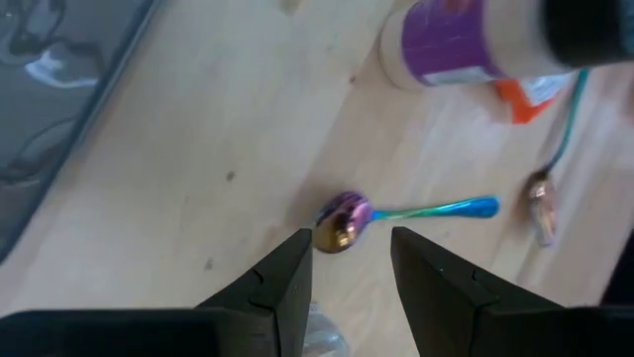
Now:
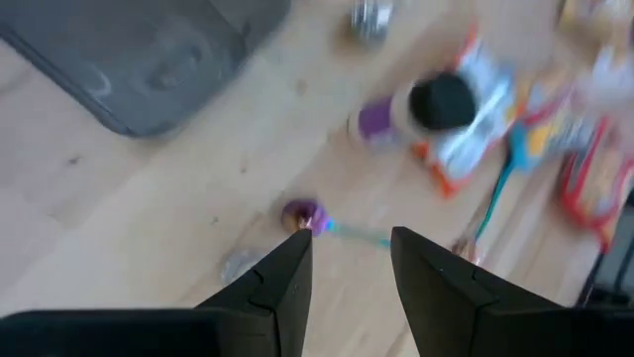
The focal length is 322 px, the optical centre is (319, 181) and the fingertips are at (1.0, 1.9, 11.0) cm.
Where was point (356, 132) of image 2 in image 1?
[400, 60]
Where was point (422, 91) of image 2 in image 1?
out of view
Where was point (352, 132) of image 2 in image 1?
[389, 61]
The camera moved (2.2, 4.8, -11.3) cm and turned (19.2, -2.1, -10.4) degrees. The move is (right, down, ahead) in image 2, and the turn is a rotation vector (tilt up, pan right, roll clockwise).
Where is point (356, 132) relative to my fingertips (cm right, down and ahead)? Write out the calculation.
Match in image 1: (400, 60)
Lens distortion: small
Corrected for the turn = (400, 60) rotated by (-19.2, 2.1, 10.4) degrees = (418, 189)
Shift in x = 418 - 356 = 62 px
Pixels from centre = 418 - 319 = 99 px
Depth = (focal length × move right - pixels from centre × move ahead) / shift = (322 × 2.2 - 99 × (-11.3)) / 62 = (708.4 - (-1118.7)) / 62 = 1827.1 / 62 = 29.5 cm
Right of the camera = (x - centre x) × depth / focal length = (356 - 319) × 29.5 / 322 = 3.4 cm
Down from the camera = (y - centre y) × depth / focal length = (132 - 181) × 29.5 / 322 = -4.5 cm
From the fingertips = (right, down, depth) - fingertips = (3.4, -4.5, 29.5) - (1.0, 1.9, 11.0) = (2.4, -6.4, 18.5) cm
Is that point where the fingertips would close? no
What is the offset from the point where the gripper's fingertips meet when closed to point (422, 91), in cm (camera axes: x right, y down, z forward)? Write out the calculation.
Match in image 1: out of view, so can't triangulate
Depth ≈ 21.2 cm
Right of the camera = (x - centre x) × depth / focal length = (422 - 319) × 21.2 / 322 = 6.8 cm
Down from the camera = (y - centre y) × depth / focal length = (91 - 181) × 21.2 / 322 = -5.9 cm
From the fingertips = (right, down, depth) - fingertips = (6.8, -5.9, 21.2) - (1.0, 1.9, 11.0) = (5.8, -7.8, 10.2) cm
Is that point where the fingertips would close? no
